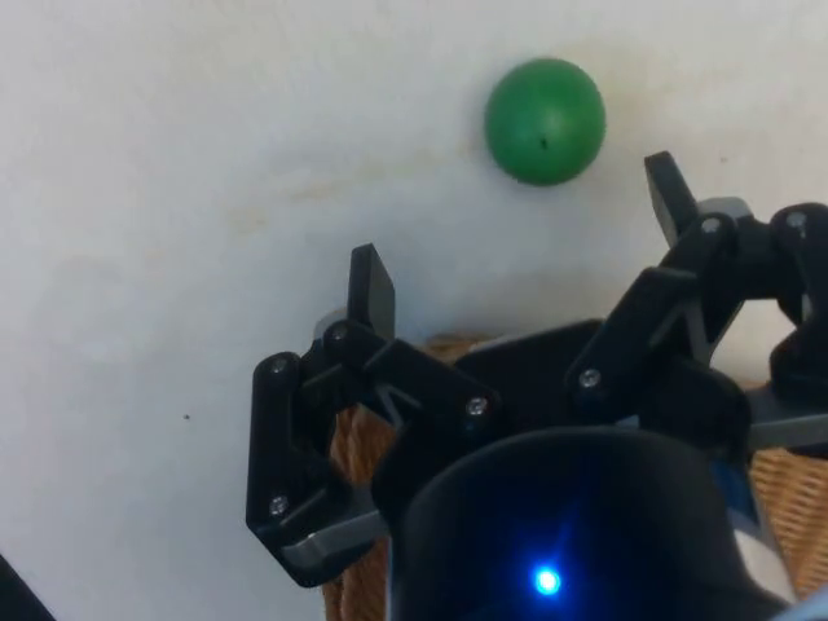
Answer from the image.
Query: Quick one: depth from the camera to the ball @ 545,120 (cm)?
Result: 26.6
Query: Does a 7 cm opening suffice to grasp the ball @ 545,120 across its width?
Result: yes
